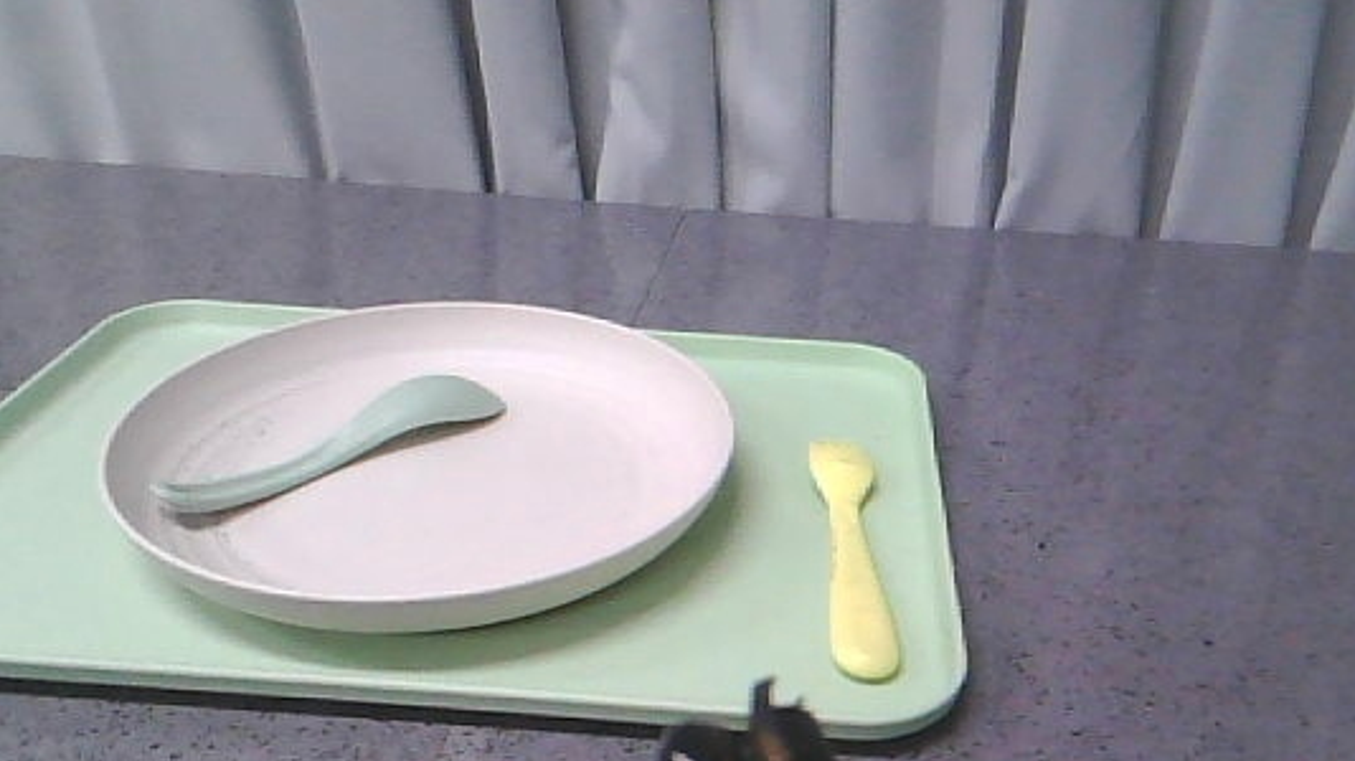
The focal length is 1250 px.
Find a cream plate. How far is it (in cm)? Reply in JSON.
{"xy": [501, 521], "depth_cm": 46.1}
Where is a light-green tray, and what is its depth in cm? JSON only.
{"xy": [31, 584], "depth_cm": 42.5}
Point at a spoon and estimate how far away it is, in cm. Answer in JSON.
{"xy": [419, 402], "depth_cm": 50.8}
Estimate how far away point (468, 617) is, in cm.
38.5
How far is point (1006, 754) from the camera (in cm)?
37.3
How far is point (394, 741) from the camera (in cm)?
37.0
